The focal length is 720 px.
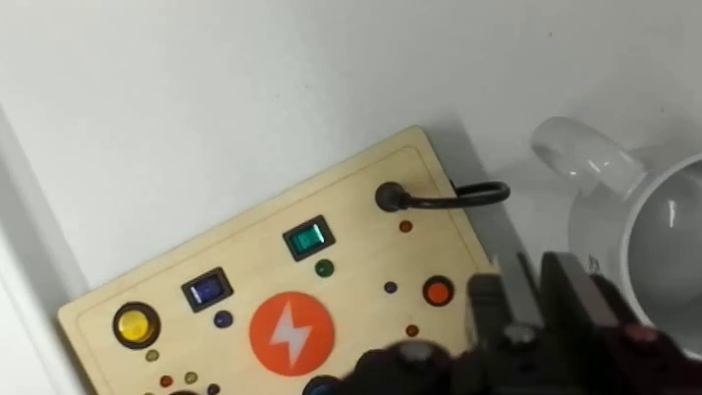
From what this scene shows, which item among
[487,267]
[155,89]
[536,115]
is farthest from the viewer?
[155,89]

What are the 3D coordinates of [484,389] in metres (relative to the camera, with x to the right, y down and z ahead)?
(0.022, 0.032, 0.118)

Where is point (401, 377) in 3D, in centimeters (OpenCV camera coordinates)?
(0.8, 2.8, 11.2)

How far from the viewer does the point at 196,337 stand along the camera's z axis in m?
0.344

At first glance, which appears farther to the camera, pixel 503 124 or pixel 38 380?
pixel 38 380

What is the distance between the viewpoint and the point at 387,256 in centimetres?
33.2

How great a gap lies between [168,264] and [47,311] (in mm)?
68

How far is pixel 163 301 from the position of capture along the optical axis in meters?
0.345

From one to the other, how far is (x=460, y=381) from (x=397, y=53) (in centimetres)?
25.5

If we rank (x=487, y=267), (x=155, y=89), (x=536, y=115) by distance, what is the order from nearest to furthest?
1. (x=487, y=267)
2. (x=536, y=115)
3. (x=155, y=89)

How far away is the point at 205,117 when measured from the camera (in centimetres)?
36.8

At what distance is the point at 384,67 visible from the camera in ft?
1.167

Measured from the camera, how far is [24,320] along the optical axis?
1.174 feet

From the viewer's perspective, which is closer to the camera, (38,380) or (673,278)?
(673,278)

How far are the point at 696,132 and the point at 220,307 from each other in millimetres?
242

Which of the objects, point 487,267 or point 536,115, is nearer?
point 487,267

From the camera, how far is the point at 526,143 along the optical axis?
34.8 centimetres

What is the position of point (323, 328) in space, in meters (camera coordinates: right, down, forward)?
(-0.013, 0.061, 0.336)

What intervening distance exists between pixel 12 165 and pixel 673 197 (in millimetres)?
328

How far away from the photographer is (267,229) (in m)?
0.337

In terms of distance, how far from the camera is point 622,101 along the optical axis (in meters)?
0.341

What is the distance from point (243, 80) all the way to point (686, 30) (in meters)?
0.216

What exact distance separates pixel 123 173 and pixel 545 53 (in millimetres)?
219
